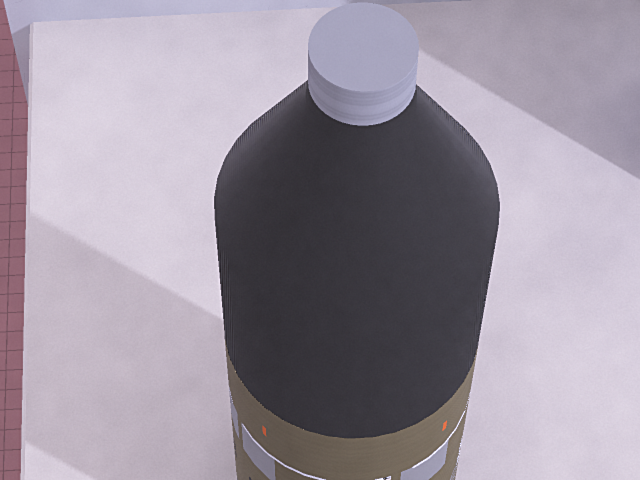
what depth is point [358, 301] at
0.524 meters
Let me know the depth of the bottle at pixel [354, 266].
0.518 meters
what is distance of point [238, 392] to the camera
0.618 meters
Compute the depth of point [372, 326] in camera coordinates.
0.529 meters
Say which is nearer to the lens: point [369, 222] or point [228, 418].
point [369, 222]
How far is point [218, 356] from where the picture was taken?
0.784 meters
How far into the scene is point [553, 372], counting from the camera?
0.781 meters
